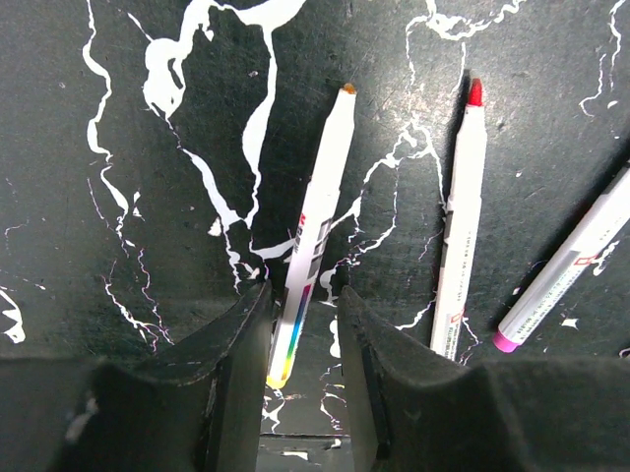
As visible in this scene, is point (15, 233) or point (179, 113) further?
point (15, 233)

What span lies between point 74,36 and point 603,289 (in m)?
0.197

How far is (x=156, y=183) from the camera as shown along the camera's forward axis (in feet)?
0.401

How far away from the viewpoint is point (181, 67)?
0.335ft

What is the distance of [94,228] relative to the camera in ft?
0.434

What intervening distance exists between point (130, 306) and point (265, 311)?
67mm

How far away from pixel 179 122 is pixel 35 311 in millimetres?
107

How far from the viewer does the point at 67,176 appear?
0.396ft

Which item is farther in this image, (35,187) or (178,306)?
(178,306)

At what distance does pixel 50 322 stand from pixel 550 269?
0.197 m

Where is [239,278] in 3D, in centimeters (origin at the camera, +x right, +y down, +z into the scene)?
(-2.6, 1.5, 14.6)

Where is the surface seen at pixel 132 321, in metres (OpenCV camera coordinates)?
(-0.073, 0.034, 0.159)

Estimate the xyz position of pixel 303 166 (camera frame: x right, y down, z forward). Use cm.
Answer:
(-0.1, -2.2, 11.9)

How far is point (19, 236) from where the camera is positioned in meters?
0.134

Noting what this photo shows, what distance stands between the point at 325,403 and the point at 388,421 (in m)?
0.138

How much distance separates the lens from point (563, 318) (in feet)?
0.522

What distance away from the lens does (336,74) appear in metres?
0.103

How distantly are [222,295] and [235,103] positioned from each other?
2.94 inches

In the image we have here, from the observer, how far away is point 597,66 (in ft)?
0.335

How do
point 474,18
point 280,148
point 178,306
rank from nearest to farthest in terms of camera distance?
point 474,18, point 280,148, point 178,306

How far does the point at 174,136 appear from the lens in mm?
113

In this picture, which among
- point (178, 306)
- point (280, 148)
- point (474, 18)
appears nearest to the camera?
point (474, 18)
